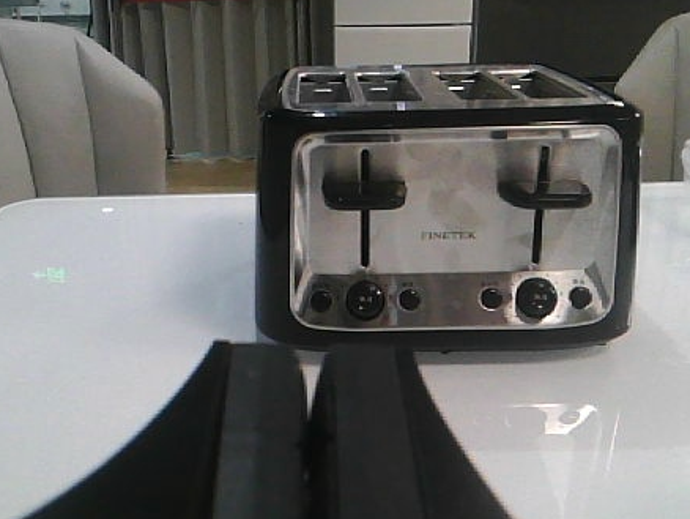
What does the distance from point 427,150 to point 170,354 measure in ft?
0.765

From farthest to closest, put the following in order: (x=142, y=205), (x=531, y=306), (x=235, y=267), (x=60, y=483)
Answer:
(x=142, y=205) → (x=235, y=267) → (x=531, y=306) → (x=60, y=483)

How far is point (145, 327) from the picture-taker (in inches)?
23.44

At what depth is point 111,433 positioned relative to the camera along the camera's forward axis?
463 mm

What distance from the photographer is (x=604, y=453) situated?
0.446m

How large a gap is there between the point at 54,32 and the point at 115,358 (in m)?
1.213

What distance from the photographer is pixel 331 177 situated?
497 millimetres

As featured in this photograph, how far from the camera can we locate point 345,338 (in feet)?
1.733

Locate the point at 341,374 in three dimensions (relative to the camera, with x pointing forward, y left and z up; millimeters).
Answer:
(108, 1, -16)

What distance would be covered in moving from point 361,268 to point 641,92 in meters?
1.312

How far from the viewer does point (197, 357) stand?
55.1cm

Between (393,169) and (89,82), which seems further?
(89,82)

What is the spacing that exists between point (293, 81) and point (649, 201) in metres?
0.478

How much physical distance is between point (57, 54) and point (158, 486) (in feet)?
5.317

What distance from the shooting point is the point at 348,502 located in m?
0.081

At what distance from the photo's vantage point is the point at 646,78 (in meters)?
1.636

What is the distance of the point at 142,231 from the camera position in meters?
0.803

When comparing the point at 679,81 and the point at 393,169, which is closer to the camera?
the point at 393,169

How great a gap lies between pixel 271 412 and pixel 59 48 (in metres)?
1.611

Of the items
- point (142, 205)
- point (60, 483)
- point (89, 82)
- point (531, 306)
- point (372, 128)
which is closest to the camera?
point (60, 483)

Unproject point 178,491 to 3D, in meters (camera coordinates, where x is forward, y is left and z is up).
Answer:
(0.078, 0.017, -0.023)

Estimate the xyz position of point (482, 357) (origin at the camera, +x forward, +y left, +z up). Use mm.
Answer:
(551, -97, -68)
